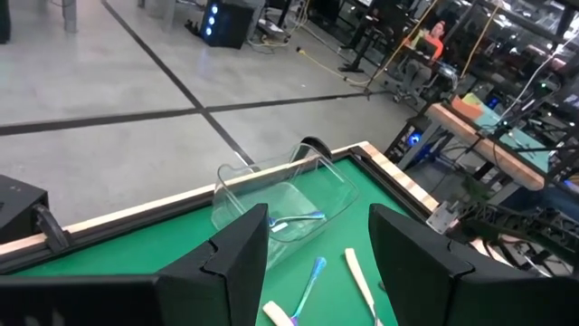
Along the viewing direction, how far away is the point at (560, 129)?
2.52 meters
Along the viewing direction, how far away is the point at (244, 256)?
0.07 meters
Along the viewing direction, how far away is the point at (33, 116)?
1.59 meters
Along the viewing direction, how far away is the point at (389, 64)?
4.96 meters
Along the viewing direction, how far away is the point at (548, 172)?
1.77 meters
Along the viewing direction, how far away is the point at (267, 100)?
2.86 meters
